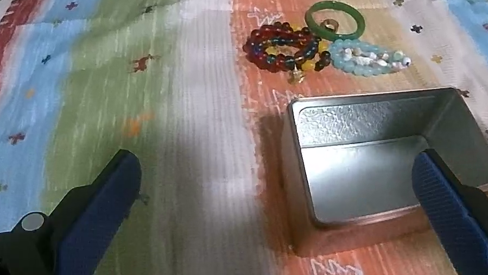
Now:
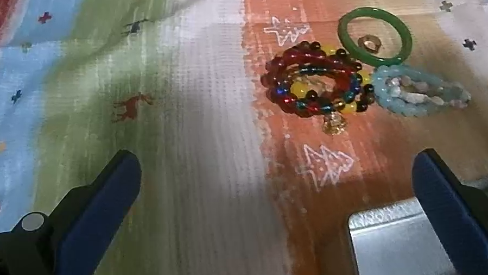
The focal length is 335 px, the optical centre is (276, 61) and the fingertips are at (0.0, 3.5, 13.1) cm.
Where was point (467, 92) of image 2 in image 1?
[407, 58]
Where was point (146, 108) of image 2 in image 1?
[154, 64]
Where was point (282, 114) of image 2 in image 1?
[257, 69]
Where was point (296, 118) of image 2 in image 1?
[267, 72]
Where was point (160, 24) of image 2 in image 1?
[168, 8]
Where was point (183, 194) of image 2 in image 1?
[178, 117]
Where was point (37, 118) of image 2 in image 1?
[64, 71]
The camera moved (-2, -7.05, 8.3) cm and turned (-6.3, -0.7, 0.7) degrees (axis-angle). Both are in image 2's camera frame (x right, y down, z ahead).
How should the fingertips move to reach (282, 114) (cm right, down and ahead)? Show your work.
Match in image 1: (257, 69)
Lens distortion: small
With the camera's turn undone = (257, 69) rotated by (6.3, 0.7, -0.7) degrees = (261, 32)
Shift in y = 32 - 114 = -82 px
Pixels from centre = 32 - 61 = -29 px
Depth = (focal length * move down - pixels from centre * move ahead) / shift = (335 * (-7.05) - (-29) * 8.3) / (-82) = (-2361.75 - (-240.7)) / (-82) = -2121.05 / (-82) = 25.9 cm
Right of the camera = (x - centre x) * depth / focal length = (282 - 276) * 25.9 / 335 = 0.5 cm
Down from the camera = (y - centre y) * depth / focal length = (114 - 61) * 25.9 / 335 = 4.1 cm
Offset = (right, down, depth) - fingertips = (0.5, 4.1, 25.9) - (0.0, 3.5, 13.1) = (0.5, 0.6, 12.8) cm
If I closed now, would that point be between the fingertips? no
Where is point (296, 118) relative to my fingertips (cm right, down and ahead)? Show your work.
Match in image 1: (267, 72)
Lens distortion: small
With the camera's turn undone = (267, 72) rotated by (6.3, 0.7, -0.7) degrees = (271, 35)
Shift in y = 35 - 118 = -83 px
Pixels from centre = 35 - 61 = -26 px
Depth = (focal length * move down - pixels from centre * move ahead) / shift = (335 * (-7.05) - (-26) * 8.3) / (-83) = (-2361.75 - (-215.8)) / (-83) = -2145.95 / (-83) = 25.9 cm
Right of the camera = (x - centre x) * depth / focal length = (296 - 276) * 25.9 / 335 = 1.5 cm
Down from the camera = (y - centre y) * depth / focal length = (118 - 61) * 25.9 / 335 = 4.4 cm
Offset = (right, down, depth) - fingertips = (1.5, 4.4, 25.9) - (0.0, 3.5, 13.1) = (1.5, 0.9, 12.8) cm
If I closed now, would that point be between the fingertips? no
